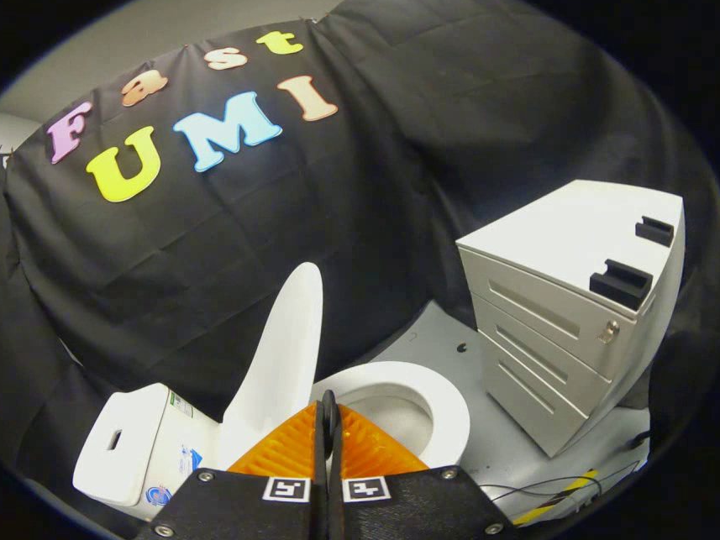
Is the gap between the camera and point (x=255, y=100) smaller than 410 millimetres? no
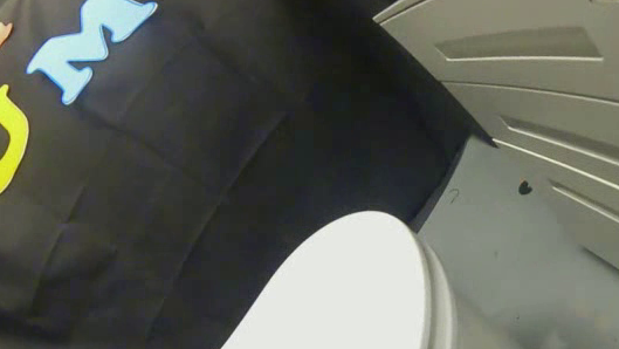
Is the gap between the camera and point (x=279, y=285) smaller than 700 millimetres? yes
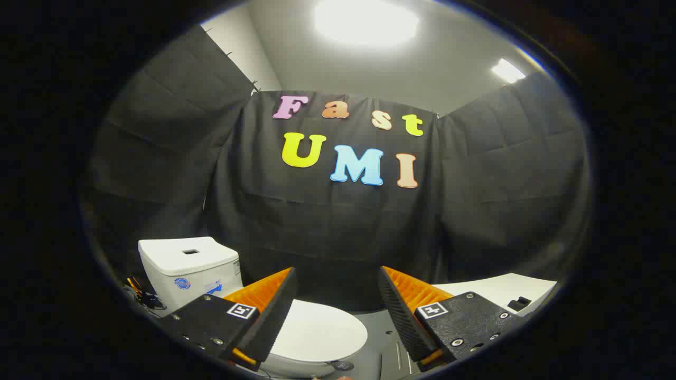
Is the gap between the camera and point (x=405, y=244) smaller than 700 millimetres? no
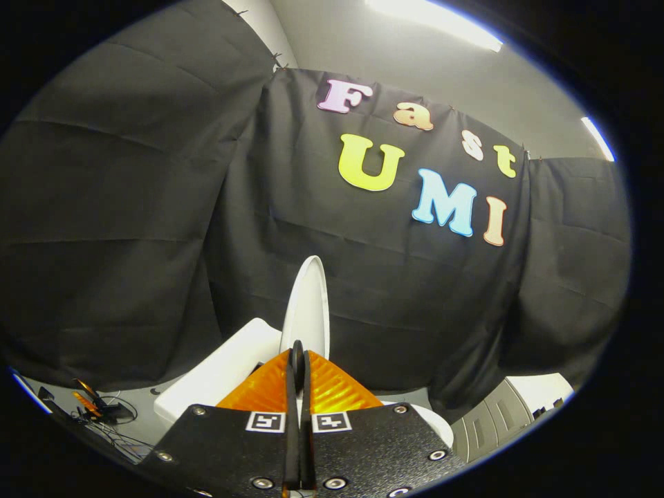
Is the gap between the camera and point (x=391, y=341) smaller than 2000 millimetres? yes
